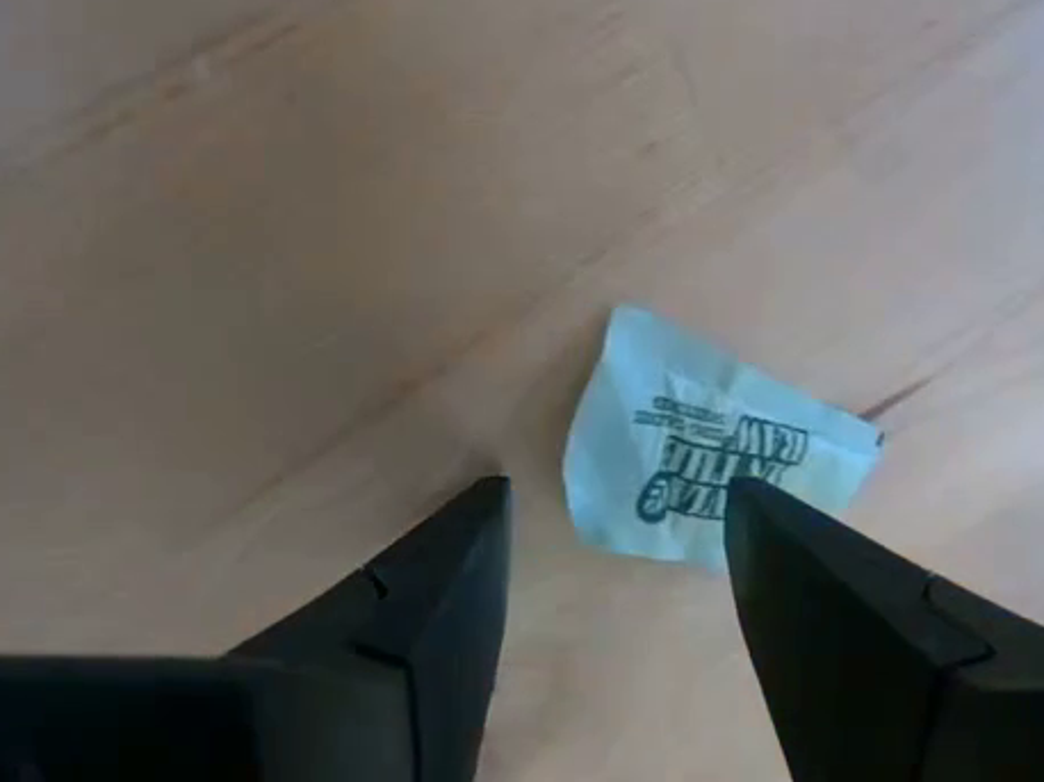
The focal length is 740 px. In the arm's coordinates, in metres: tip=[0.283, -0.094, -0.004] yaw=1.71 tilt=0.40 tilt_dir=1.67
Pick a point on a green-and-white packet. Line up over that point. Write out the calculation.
Green-and-white packet: pixel (705, 445)
Where the gripper would land: (586, 498)
Error right in the image: about 0.021 m
Error up in the image: about 0.005 m
Image right, in the arm's axes = (cos(yaw), sin(yaw)) = (cos(1.71), sin(1.71)) = (-0.139, 0.990)
Image up, in the arm's axes = (-sin(yaw), cos(yaw)) = (-0.990, -0.139)
Move = error right * image right + error up * image up = 0.021 * (-0.139, 0.990) + 0.005 * (-0.990, -0.139) = (-0.008, 0.020) m
New position = tip + move = (0.283, -0.094) + (-0.008, 0.020) = (0.275, -0.074) m
Distance to move = sqrt((-0.008)^2 + 0.020^2) = 0.022 m
Lined up already (within 0.02 m)? 0.022 >= 0.02, so no
